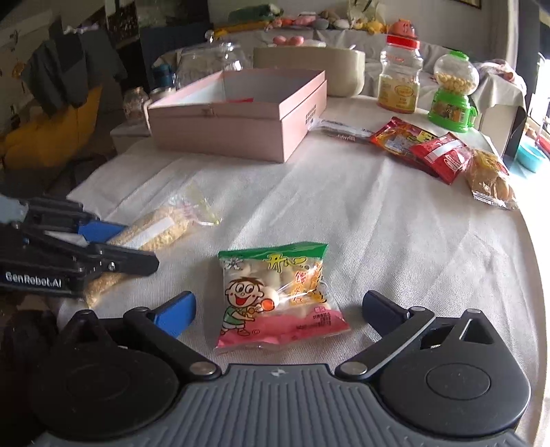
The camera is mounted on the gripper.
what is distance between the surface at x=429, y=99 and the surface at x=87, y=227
1587 mm
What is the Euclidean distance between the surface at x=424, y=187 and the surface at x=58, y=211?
334 mm
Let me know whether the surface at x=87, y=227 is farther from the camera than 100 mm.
Yes
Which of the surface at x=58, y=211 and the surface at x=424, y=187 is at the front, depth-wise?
The surface at x=58, y=211
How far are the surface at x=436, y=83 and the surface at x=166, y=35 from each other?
2147 mm
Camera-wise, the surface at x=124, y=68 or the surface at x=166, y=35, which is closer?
The surface at x=124, y=68
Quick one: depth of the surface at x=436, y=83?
1177 mm
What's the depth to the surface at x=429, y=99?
1126 mm
